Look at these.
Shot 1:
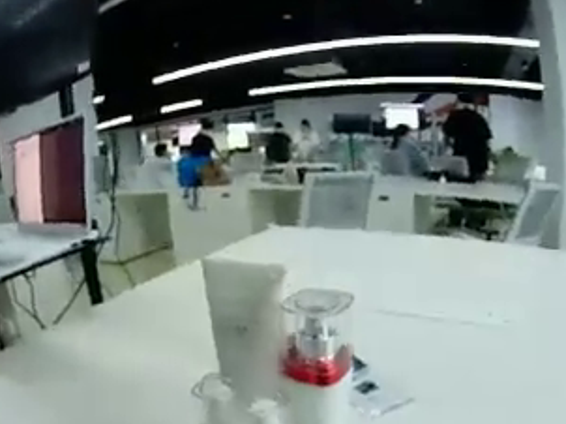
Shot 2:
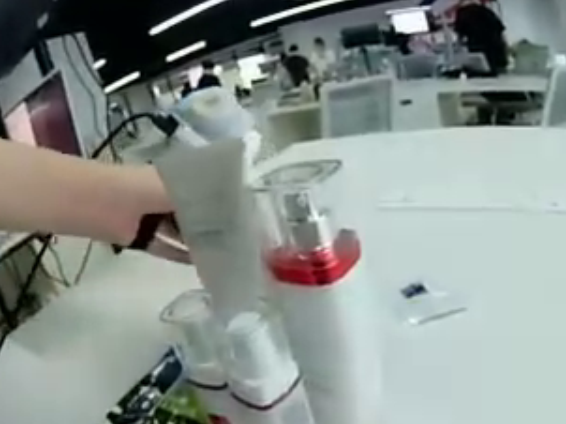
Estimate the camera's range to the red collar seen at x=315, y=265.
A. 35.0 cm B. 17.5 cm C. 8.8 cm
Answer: B. 17.5 cm
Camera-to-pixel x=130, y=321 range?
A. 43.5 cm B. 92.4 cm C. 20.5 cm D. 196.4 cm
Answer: A. 43.5 cm
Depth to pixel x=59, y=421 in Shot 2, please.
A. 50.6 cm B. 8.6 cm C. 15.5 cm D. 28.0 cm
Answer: D. 28.0 cm
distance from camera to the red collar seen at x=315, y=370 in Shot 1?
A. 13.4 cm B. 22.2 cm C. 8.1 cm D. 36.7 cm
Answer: B. 22.2 cm
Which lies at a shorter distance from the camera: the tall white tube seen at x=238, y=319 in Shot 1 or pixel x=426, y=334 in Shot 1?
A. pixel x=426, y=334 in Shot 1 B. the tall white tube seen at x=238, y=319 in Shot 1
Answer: B. the tall white tube seen at x=238, y=319 in Shot 1
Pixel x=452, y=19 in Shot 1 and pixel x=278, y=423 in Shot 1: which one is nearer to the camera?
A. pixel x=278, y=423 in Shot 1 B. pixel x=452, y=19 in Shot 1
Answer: A. pixel x=278, y=423 in Shot 1
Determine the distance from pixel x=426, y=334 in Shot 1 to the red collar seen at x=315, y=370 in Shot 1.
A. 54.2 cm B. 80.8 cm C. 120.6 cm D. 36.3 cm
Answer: D. 36.3 cm
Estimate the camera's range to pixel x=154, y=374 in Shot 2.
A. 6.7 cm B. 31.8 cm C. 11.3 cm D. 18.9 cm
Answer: B. 31.8 cm
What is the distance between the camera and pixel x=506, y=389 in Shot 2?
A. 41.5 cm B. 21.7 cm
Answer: B. 21.7 cm
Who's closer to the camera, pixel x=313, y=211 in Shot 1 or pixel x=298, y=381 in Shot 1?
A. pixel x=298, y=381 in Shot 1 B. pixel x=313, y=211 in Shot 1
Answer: A. pixel x=298, y=381 in Shot 1
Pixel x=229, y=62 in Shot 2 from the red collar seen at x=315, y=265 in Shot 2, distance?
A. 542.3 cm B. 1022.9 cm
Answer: A. 542.3 cm
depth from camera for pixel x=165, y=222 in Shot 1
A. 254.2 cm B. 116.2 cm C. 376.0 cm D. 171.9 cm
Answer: C. 376.0 cm
